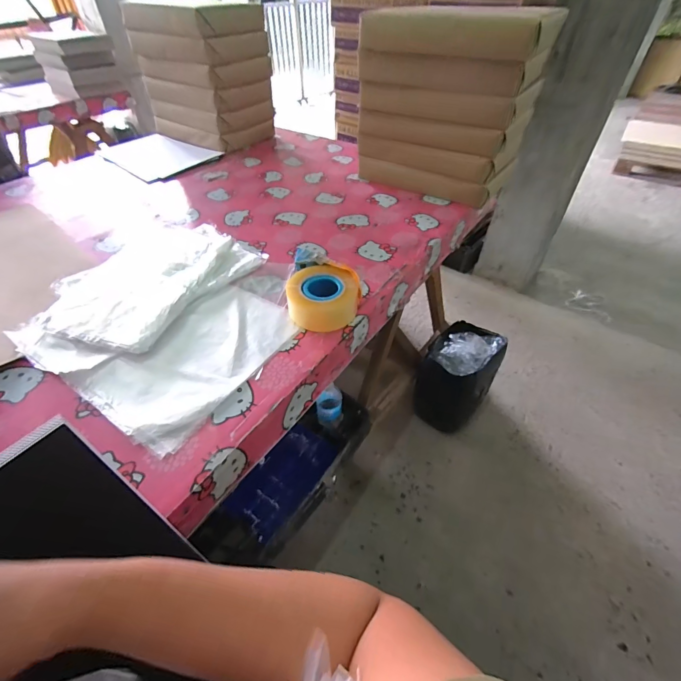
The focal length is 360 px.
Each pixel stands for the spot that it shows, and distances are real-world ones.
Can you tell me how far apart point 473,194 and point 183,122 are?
1.132m

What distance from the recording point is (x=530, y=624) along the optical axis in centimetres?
100.0

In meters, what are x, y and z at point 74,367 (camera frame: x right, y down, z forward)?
(-0.410, 0.042, 0.551)

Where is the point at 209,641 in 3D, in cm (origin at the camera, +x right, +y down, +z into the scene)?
(-8.3, 19.0, 22.5)

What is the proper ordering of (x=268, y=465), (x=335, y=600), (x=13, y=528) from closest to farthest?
1. (x=335, y=600)
2. (x=13, y=528)
3. (x=268, y=465)

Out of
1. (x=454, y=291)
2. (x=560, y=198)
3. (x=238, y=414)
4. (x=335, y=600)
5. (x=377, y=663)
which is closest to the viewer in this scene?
(x=377, y=663)

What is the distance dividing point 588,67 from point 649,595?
1.728 metres

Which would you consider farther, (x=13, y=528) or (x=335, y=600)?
(x=13, y=528)

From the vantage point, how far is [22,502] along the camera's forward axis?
36.3 cm

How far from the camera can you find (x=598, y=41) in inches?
47.82

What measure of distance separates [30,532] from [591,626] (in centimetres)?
131.6

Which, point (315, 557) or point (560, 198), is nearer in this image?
point (315, 557)

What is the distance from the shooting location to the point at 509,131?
93.9cm

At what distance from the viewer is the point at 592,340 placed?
5.610ft

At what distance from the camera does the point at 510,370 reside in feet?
5.250

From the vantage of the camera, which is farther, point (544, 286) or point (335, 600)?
point (544, 286)

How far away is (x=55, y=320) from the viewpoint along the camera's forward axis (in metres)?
0.609

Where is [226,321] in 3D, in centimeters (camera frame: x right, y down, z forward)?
(-20.6, -3.5, 64.3)

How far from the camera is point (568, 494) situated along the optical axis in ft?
4.081

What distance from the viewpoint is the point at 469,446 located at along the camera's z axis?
1372mm

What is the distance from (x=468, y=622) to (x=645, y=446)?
962 millimetres

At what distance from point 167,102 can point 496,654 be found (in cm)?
201.5

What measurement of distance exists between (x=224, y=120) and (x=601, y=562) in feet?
5.962
